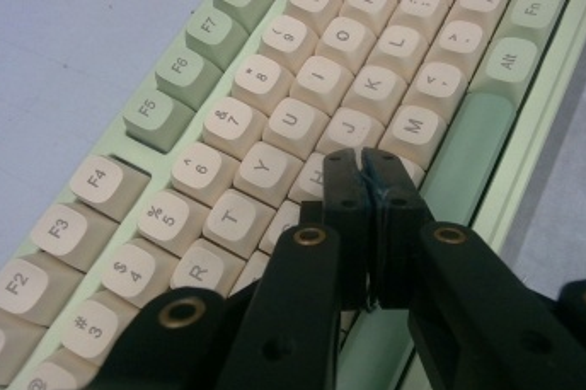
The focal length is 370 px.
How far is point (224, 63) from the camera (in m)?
0.136
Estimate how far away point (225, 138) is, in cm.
12.1
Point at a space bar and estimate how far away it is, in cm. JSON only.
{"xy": [459, 160], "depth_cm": 11.4}
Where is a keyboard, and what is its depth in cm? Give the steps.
Location: (232, 160)
Edges: (29, 233), (581, 48)
Apparent span = √((581 - 29)² + (233 - 48)²) = 582 px
Real span ≈ 19.3 cm
Distance = focal length × real span / apparent span = 370 × 19.3 / 582 = 12.3 cm
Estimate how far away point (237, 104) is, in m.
0.124
